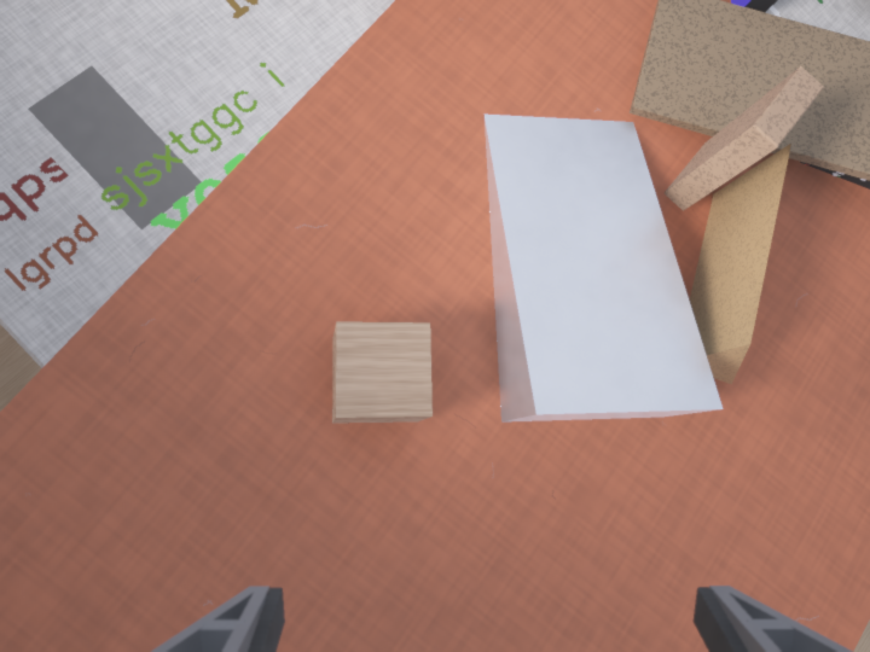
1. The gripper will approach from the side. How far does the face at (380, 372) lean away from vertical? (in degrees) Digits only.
90
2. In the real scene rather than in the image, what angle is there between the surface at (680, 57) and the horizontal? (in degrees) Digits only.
9
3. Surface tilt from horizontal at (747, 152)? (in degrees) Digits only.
90
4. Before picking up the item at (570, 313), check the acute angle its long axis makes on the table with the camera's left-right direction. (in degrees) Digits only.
88
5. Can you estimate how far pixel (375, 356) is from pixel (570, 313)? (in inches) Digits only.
4
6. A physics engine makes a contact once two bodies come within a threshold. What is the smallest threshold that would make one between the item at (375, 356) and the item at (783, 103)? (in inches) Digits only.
7
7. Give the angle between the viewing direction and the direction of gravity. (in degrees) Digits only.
15
